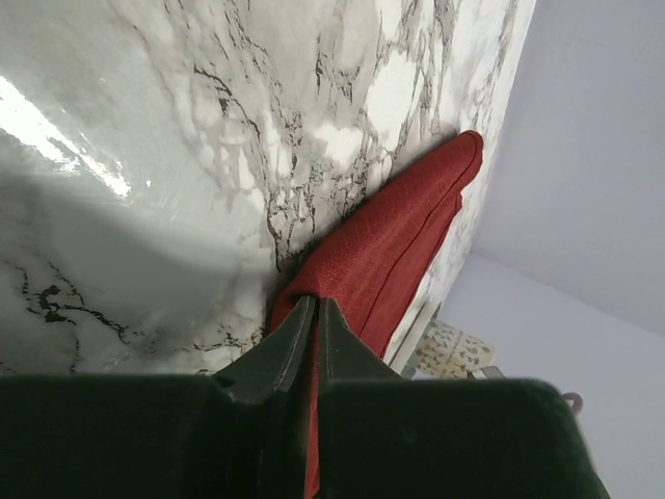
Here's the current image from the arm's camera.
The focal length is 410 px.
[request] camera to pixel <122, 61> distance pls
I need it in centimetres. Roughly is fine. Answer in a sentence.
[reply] The distance between the lens and pixel <122, 61> is 7 centimetres.
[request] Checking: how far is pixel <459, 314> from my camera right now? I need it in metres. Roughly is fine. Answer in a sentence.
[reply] The camera is separated from pixel <459, 314> by 1.00 metres.
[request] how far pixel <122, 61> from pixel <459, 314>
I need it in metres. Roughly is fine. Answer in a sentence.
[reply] The actual distance between pixel <122, 61> and pixel <459, 314> is close to 1.00 metres.
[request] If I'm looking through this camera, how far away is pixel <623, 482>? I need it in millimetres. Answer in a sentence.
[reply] In this image, the depth of pixel <623, 482> is roughly 811 millimetres.
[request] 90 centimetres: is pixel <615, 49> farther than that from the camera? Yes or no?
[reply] No.
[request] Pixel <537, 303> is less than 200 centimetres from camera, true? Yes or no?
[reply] Yes.
